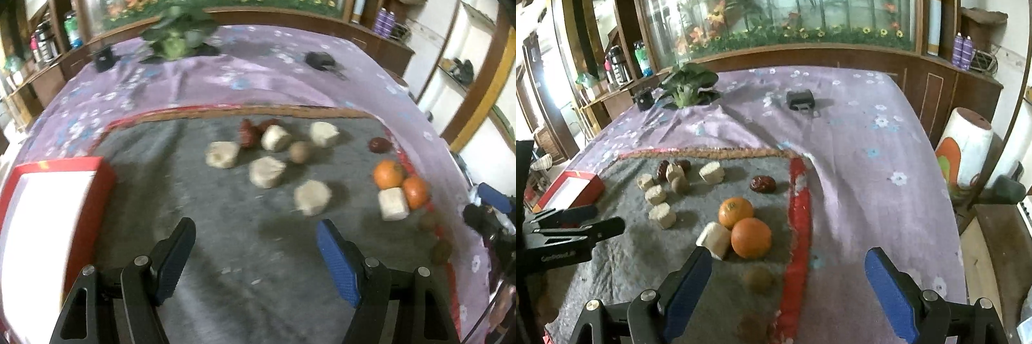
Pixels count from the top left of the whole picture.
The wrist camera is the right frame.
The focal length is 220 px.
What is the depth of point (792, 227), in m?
0.203
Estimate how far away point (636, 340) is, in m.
0.044
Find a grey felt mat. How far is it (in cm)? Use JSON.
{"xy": [718, 294], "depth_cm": 16.3}
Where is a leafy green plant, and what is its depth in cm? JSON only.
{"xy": [689, 83], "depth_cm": 41.2}
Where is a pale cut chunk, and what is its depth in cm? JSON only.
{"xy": [714, 239], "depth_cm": 17.8}
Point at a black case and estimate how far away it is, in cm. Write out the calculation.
Position in the image: (801, 99)
Edge pixels: (785, 100), (814, 100)
Apparent span = 814 - 785 = 29 px
Physical span ≈ 5.2 cm
Distance = focal length × physical span / apparent span = 220 × 5.2 / 29 = 39.4 cm
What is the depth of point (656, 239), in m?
0.210
